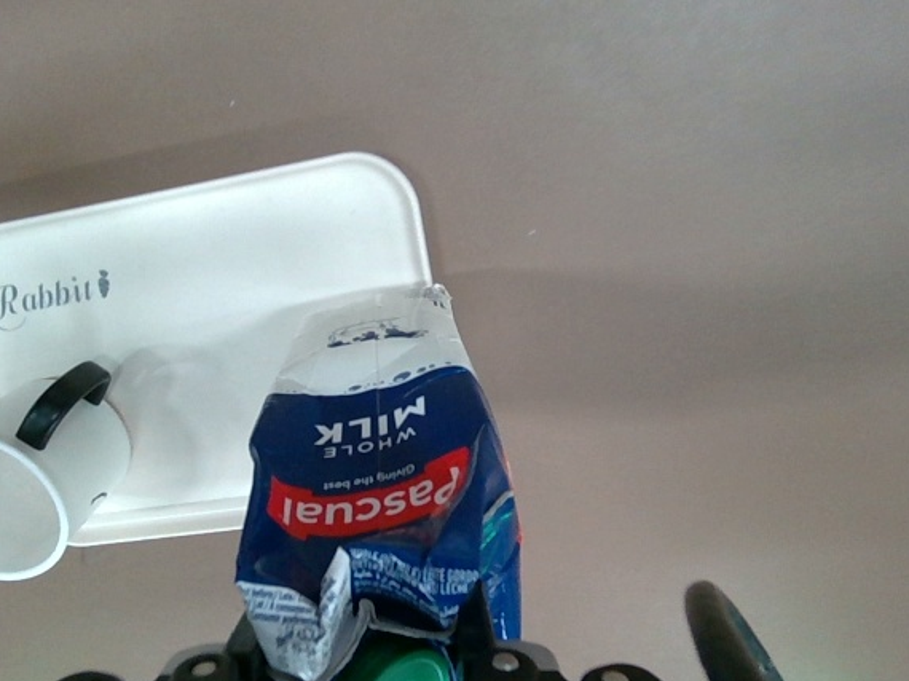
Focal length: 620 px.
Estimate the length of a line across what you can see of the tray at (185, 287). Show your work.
Physical span ≈ 22.5 cm
Edges: (154, 193), (223, 529)
Apparent span = √((223 − 154)² + (529 − 193)²) = 343 px
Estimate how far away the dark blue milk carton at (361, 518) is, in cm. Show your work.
Physical span ≈ 6.3 cm
Edges: (239, 550), (510, 481)
Apparent span = √((510 − 239)² + (550 − 481)²) = 280 px
Depth = focal length × physical span ÷ apparent span = 620 × 6.3 ÷ 280 = 13.9 cm
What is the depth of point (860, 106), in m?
0.307
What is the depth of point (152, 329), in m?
0.376
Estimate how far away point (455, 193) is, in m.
0.337
